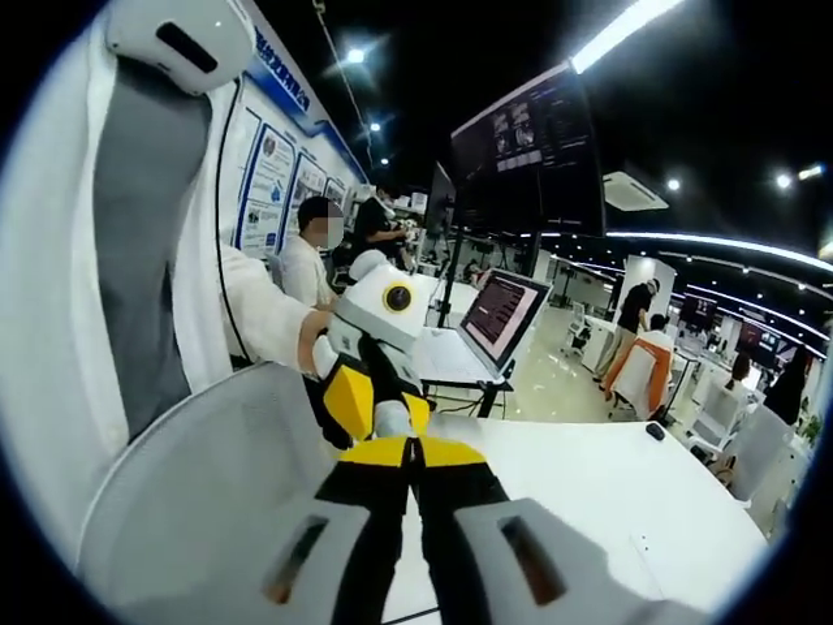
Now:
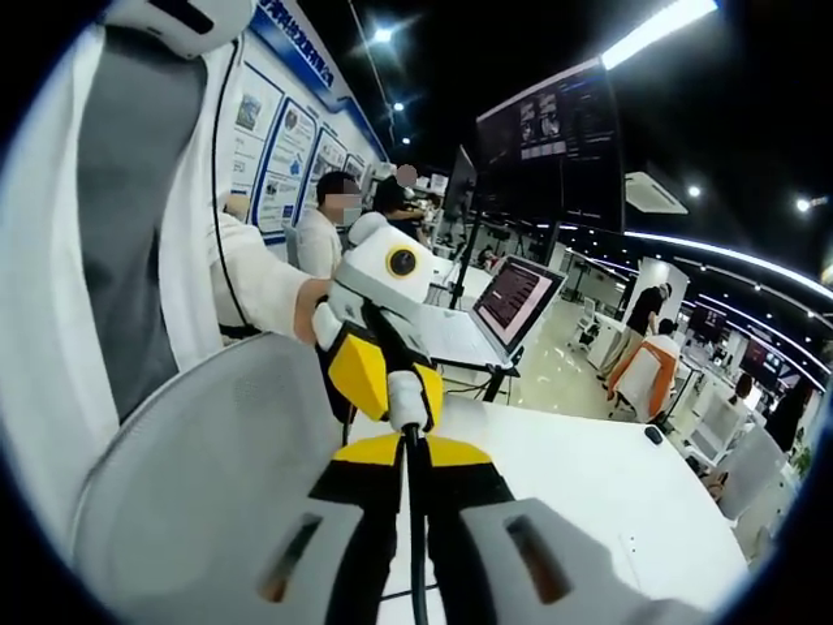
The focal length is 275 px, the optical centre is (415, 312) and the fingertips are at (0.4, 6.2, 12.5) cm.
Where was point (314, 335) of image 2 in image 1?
[313, 365]
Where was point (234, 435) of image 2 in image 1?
[237, 459]
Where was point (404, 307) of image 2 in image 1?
[400, 340]
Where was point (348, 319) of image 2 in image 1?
[343, 351]
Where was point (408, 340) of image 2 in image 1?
[400, 370]
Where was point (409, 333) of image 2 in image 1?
[403, 364]
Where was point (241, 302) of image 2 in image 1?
[242, 332]
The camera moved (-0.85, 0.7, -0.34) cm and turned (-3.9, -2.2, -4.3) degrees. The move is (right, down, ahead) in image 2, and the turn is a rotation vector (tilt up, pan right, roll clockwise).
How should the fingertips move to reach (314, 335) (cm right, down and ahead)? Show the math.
Match in image 1: (313, 365)
Lens distortion: small
Corrected for the turn = (313, 365) rotated by (3.9, 2.2, 4.3) degrees = (323, 338)
Disparity in x = 323 - 314 = 9 px, too small to triangulate
Depth ≈ 26.5 cm
Right of the camera ≈ -10.3 cm
Down from the camera ≈ 2.3 cm
Offset = (right, down, depth) - fingertips = (-10.3, 2.3, 26.5) - (0.4, 6.2, 12.5) = (-10.7, -3.9, 14.0) cm
Would the fingertips close on that exact spot? no
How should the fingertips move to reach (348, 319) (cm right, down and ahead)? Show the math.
Match in image 1: (343, 351)
Lens distortion: too large to triangulate
Depth ≈ 16.8 cm
Right of the camera = (x - centre x) * depth / focal length = (348 - 415) * 16.8 / 275 = -4.1 cm
Down from the camera = (y - centre y) * depth / focal length = (319 - 312) * 16.8 / 275 = 0.4 cm
Offset = (right, down, depth) - fingertips = (-4.1, 0.4, 16.8) - (0.4, 6.2, 12.5) = (-4.5, -5.8, 4.3) cm
Would the fingertips close on that exact spot? no
